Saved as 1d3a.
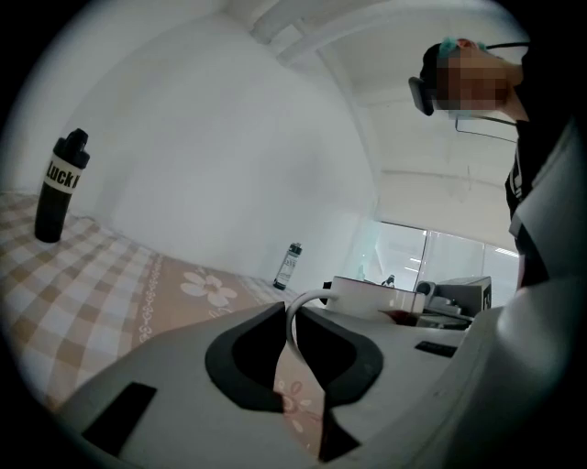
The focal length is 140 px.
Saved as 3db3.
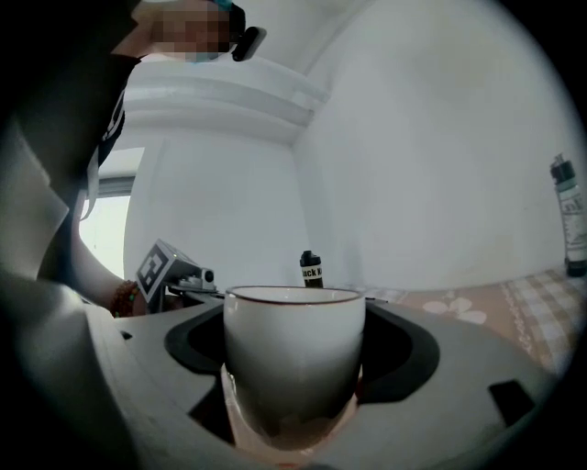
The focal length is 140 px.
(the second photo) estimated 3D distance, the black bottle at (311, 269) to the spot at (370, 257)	26.5 cm
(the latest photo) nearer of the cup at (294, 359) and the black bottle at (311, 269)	the cup
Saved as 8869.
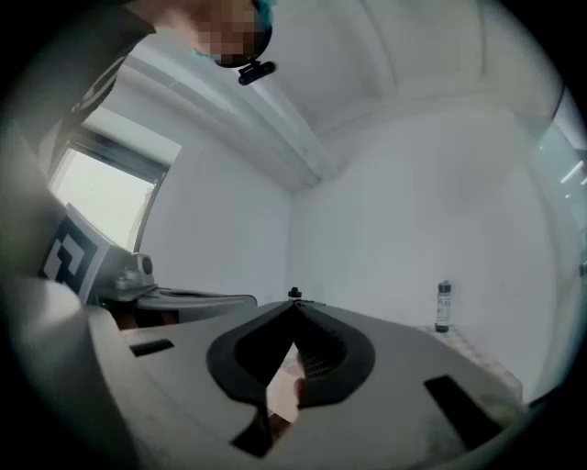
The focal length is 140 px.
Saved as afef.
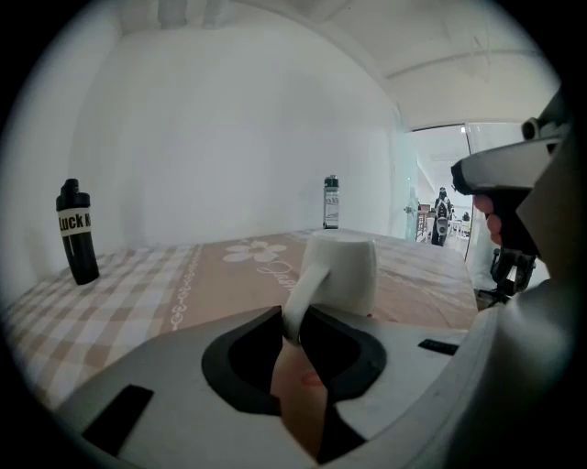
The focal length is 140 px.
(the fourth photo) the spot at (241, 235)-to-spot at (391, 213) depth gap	72.7 cm
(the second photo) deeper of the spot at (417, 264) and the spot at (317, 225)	the spot at (317, 225)
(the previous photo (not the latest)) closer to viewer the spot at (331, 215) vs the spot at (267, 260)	the spot at (331, 215)
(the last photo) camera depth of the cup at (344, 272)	9.7 cm
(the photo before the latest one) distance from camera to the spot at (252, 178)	100.5 cm
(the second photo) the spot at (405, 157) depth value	38.2 cm
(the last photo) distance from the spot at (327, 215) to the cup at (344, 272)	55.6 cm
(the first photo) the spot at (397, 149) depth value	165.2 cm
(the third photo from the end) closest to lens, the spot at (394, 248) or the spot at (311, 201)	the spot at (394, 248)
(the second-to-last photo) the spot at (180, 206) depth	61.0 cm
